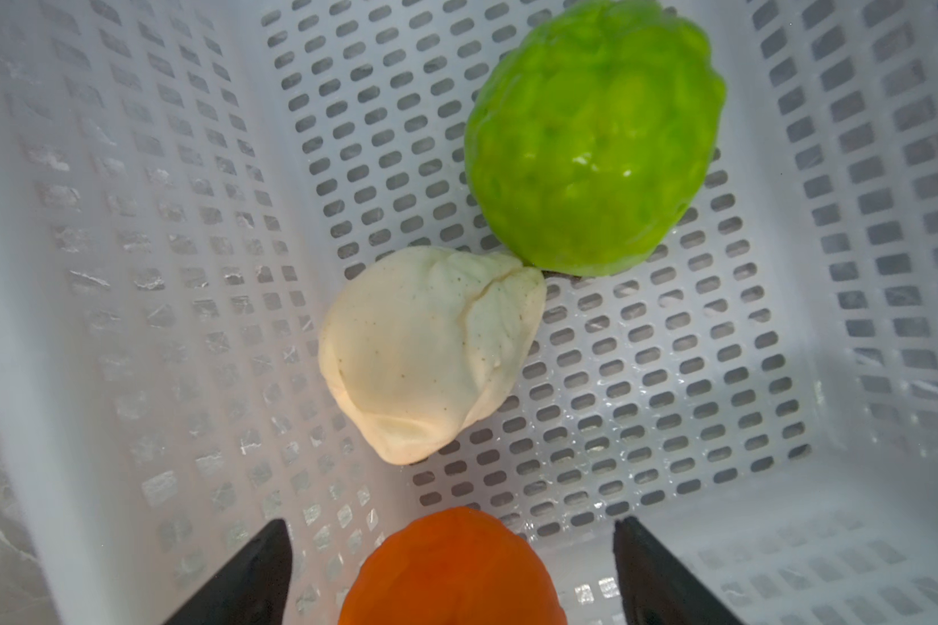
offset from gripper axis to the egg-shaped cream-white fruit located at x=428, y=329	Left: 5 mm; up: 37 mm.
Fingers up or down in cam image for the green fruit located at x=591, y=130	Up.
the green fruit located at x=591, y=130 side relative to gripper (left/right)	Right.
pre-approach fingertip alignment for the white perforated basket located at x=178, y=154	Left: 90 mm; up: 76 mm.
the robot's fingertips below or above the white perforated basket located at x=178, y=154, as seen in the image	Below.
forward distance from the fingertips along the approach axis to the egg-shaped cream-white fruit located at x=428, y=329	33 mm.
